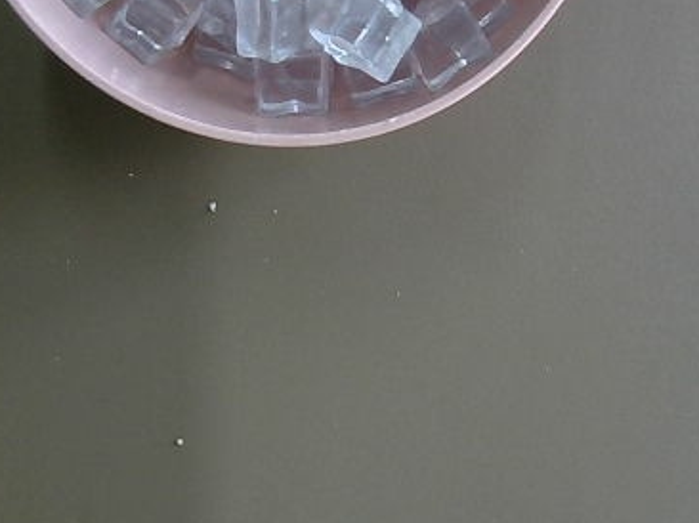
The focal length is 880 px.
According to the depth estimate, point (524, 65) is 14.0 inches from the camera.
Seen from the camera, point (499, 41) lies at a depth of 10.8 inches.
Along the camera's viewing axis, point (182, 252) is 14.4 inches out.
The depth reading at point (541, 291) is 14.3 inches.
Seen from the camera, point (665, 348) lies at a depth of 14.4 inches.
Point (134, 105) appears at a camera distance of 10.4 inches.
